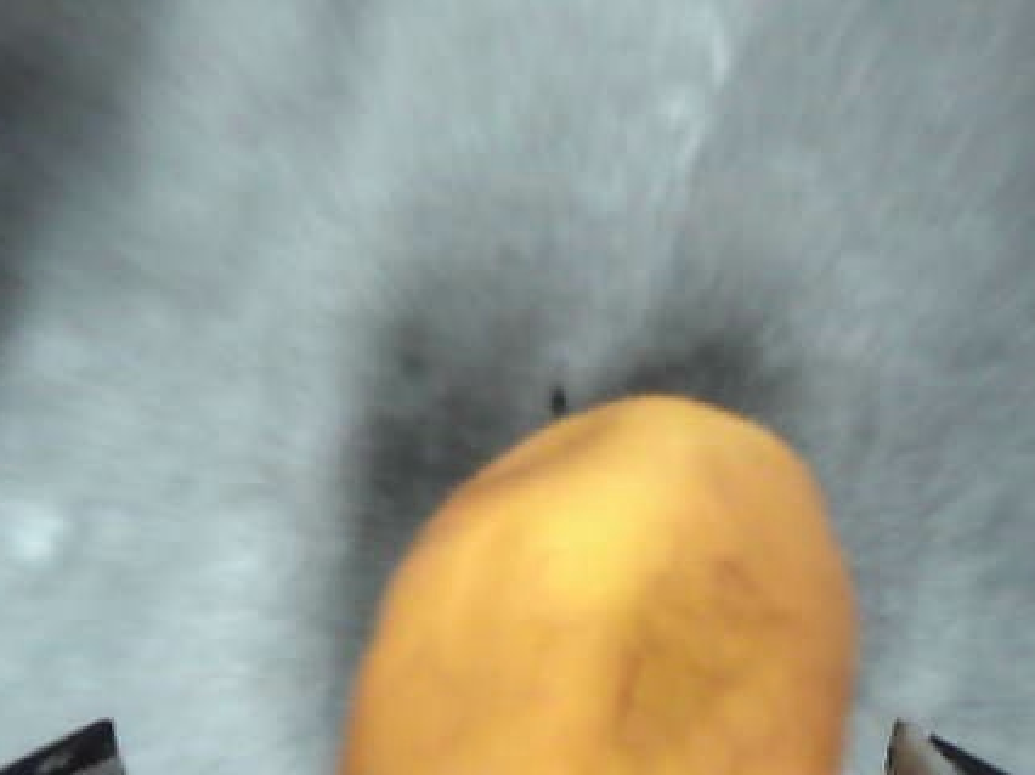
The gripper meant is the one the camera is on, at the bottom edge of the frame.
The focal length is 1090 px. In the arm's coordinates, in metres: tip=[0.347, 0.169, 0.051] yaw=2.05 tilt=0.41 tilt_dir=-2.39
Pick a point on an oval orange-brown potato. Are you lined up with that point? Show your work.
Oval orange-brown potato: pixel (606, 674)
Spot straight below the gripper: (509, 749)
Offset right in the image ≈ 0.012 m
Offset up in the image ≈ 0.012 m
Image right, in the arm's axes = (cos(yaw), sin(yaw)) = (cos(2.05), sin(2.05)) = (-0.461, 0.887)
Image up, in the arm's axes = (-sin(yaw), cos(yaw)) = (-0.887, -0.461)
Move = offset right · image right + offset up · image up = 0.012 · (-0.461, 0.887) + 0.012 · (-0.887, -0.461) = (-0.016, 0.005) m
Target = tip + move = (0.347, 0.169) + (-0.016, 0.005) = (0.331, 0.174) m
Distance to move = √((-0.016)² + 0.005²) = 0.017 m
Lined up (within 0.02 m)? 0.017 < 0.02, so yes
